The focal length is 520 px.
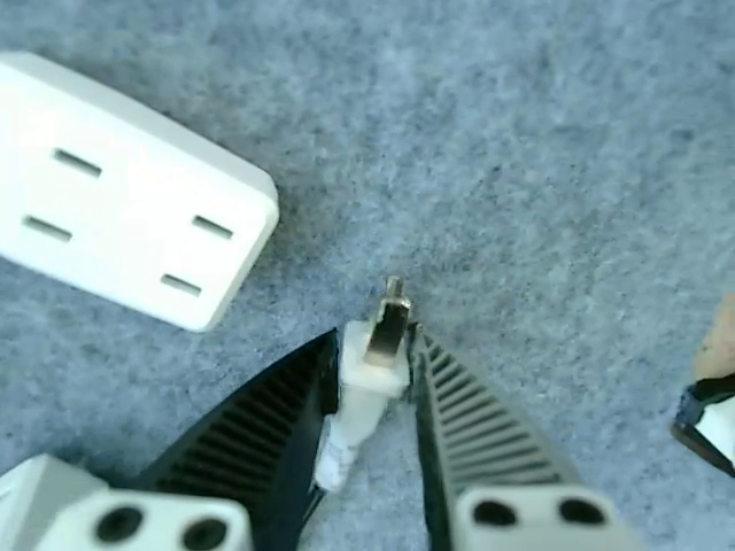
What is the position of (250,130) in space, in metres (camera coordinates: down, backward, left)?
(-0.029, -0.102, 0.023)

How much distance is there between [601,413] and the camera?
156 millimetres

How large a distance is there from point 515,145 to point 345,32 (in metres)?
0.04

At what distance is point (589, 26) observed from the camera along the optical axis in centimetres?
10.5

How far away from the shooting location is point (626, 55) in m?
0.11

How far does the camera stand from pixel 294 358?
0.12 metres

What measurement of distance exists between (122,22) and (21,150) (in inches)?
1.17

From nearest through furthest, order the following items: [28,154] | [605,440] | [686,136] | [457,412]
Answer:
[28,154]
[457,412]
[686,136]
[605,440]

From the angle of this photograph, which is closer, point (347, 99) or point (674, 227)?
point (347, 99)

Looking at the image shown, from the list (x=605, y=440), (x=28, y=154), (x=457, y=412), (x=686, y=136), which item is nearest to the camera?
(x=28, y=154)

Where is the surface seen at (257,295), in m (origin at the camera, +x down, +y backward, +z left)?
(0.005, -0.119, 0.025)

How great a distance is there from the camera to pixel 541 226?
4.86 inches

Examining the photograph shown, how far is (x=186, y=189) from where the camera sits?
0.09 m

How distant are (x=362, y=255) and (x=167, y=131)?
0.05 meters

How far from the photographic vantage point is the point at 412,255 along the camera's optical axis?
12.1 cm

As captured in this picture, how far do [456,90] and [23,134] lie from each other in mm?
77

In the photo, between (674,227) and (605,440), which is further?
(605,440)

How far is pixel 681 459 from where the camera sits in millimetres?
173

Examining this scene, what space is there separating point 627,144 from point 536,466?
76mm

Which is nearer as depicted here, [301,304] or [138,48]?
[138,48]

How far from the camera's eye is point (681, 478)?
177mm

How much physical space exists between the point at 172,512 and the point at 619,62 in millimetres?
117

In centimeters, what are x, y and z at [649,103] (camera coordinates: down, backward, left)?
(-3.8, -11.4, -6.2)
